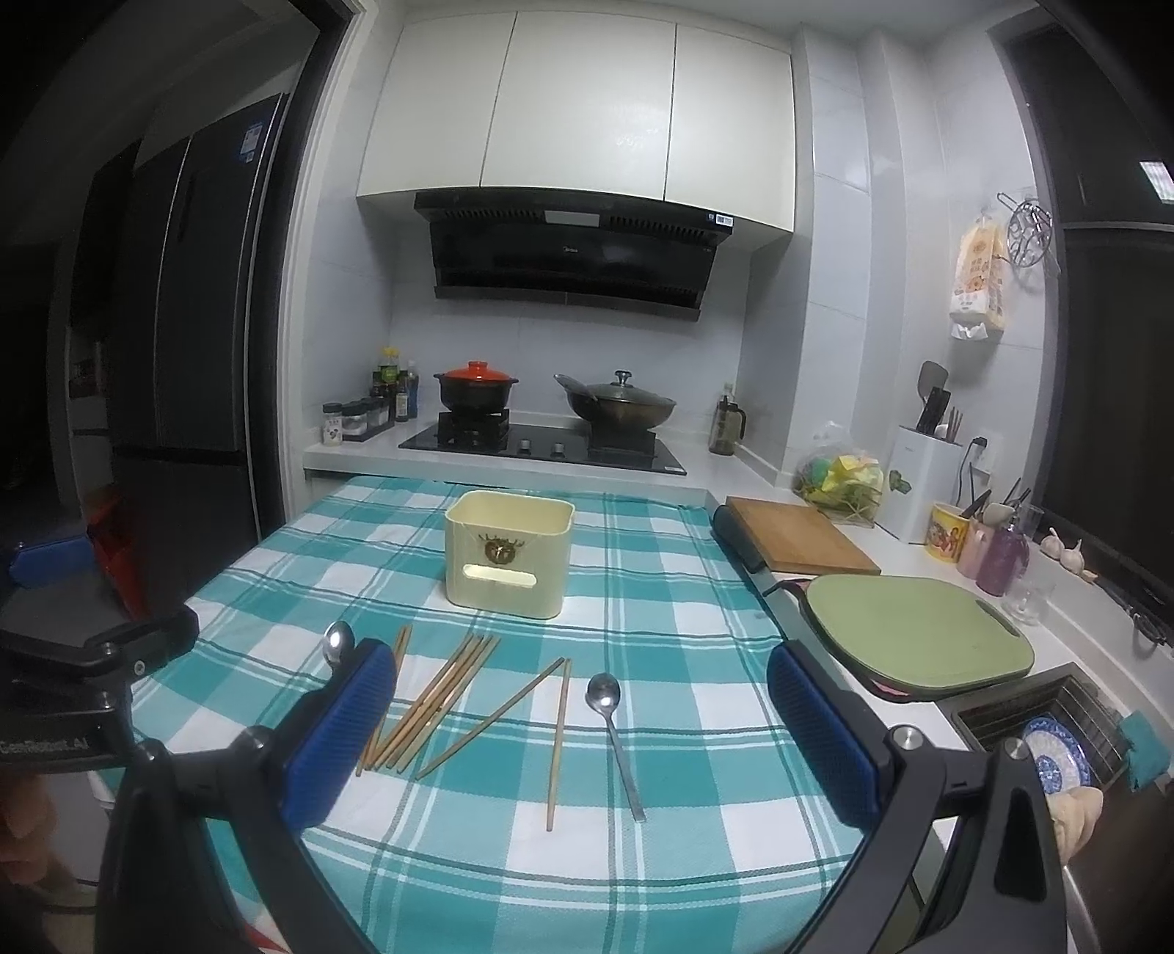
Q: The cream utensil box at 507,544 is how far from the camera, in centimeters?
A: Depth: 54.5 centimeters.
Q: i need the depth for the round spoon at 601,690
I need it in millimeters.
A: Estimated at 438 millimeters.
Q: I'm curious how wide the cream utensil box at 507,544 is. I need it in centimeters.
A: 15.7 centimeters wide.
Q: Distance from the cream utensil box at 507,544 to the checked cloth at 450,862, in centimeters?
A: That's roughly 36.9 centimeters.
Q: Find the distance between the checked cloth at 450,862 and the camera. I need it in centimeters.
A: It's roughly 24.5 centimeters from the lens.
